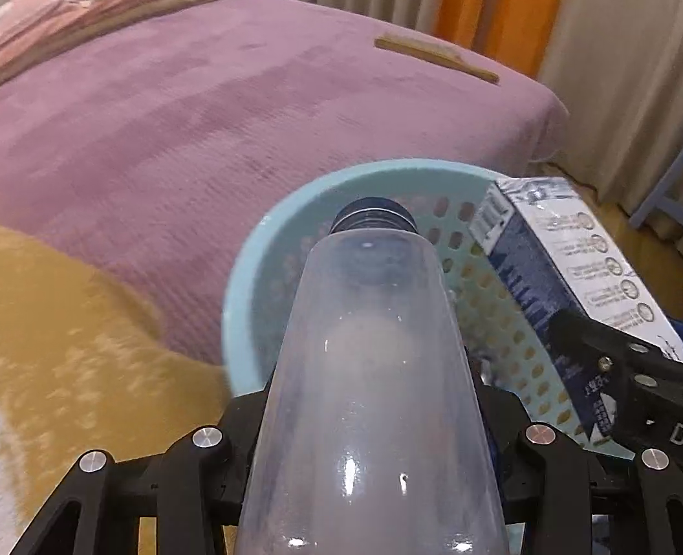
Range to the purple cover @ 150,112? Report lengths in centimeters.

The depth is 64.8 cm.

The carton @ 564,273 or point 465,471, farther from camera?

The carton @ 564,273 is further away.

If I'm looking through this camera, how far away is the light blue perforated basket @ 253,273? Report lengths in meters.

Around 0.208 m.

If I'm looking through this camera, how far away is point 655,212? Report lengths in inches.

Around 51.0 in.

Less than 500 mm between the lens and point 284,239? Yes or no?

yes

